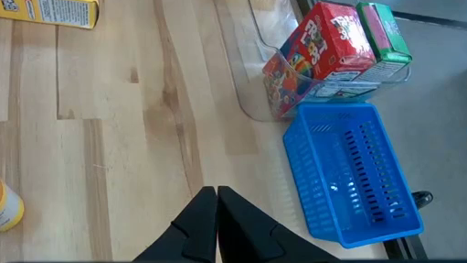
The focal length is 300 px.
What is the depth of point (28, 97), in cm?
30.0
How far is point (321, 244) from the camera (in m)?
0.336
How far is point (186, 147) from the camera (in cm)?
33.1
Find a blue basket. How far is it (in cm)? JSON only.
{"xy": [361, 213], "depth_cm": 36.2}
